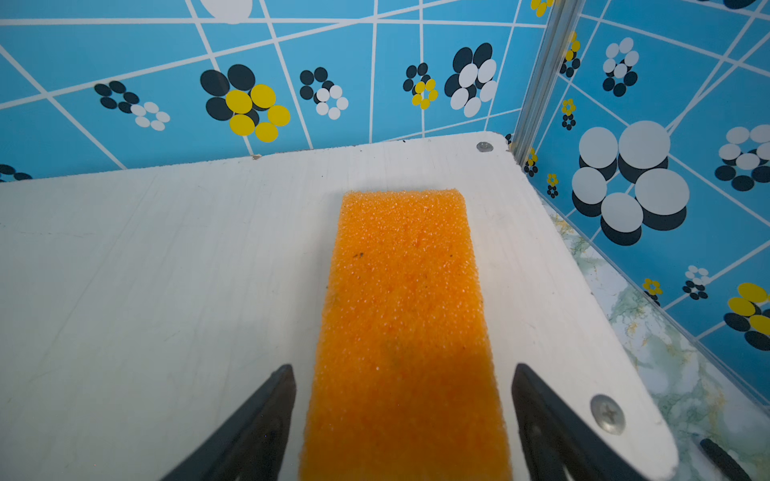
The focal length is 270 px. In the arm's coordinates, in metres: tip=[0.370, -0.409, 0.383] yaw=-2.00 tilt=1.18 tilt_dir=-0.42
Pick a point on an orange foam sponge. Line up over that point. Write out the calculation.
Orange foam sponge: pixel (404, 415)
Going straight down, the gripper lands at: (399, 382)
Offset right in the image ≈ 0.001 m
Offset up in the image ≈ -0.009 m
Image right, in the arm's axes = (cos(yaw), sin(yaw)) = (cos(-2.00), sin(-2.00)) = (-0.416, -0.909)
Image up, in the arm's axes = (-sin(yaw), cos(yaw)) = (0.909, -0.416)
Move = offset right × image right + offset up × image up = 0.001 × (-0.416, -0.909) + (-0.009) × (0.909, -0.416) = (-0.009, 0.003) m
New position = tip + move = (0.370, -0.409) + (-0.009, 0.003) = (0.361, -0.406) m
Distance to move = √((-0.009)² + 0.003²) = 0.009 m
Lined up already (within 0.02 m)? 0.009 < 0.02, so yes
